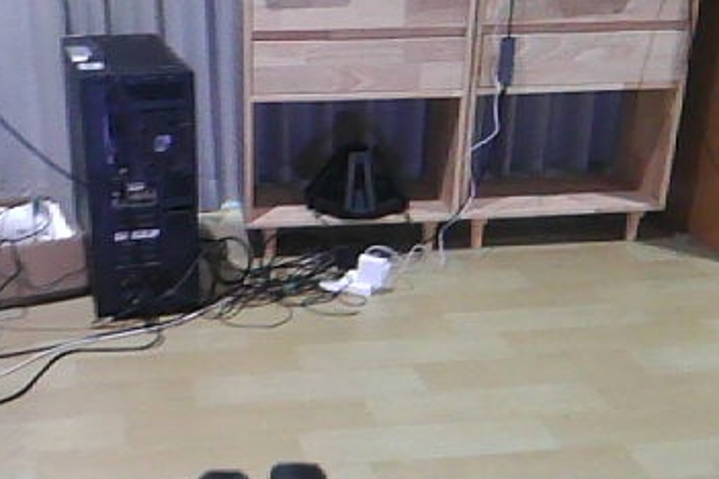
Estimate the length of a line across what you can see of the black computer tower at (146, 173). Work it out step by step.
Physical span: about 25.3 cm
Edges: (81, 179), (195, 169)
Span in the image = sqrt((195 - 81)^2 + (179 - 169)^2) = 114 px
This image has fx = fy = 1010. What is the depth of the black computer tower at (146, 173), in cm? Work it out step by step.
Distance = focal length * physical span / span in the image = 1010 * 25.3 / 114 = 224.1 cm
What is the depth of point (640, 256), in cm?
274.4
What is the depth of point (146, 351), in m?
2.230
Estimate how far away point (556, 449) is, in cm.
185.8
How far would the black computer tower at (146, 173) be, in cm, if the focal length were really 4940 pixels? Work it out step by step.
Distance = focal length * physical span / span in the image = 4940 * 25.3 / 114 = 1096.3 cm
